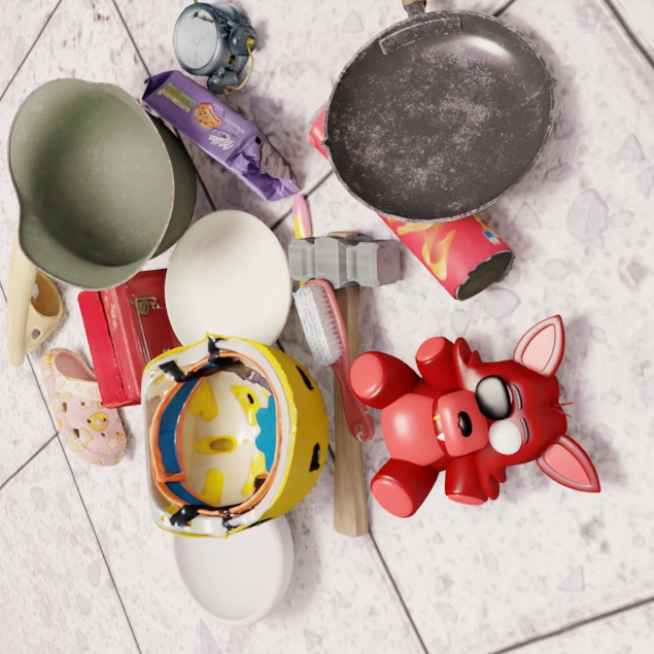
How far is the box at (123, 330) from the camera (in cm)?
117.7
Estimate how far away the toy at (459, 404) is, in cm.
84.9
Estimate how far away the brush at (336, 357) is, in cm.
95.1
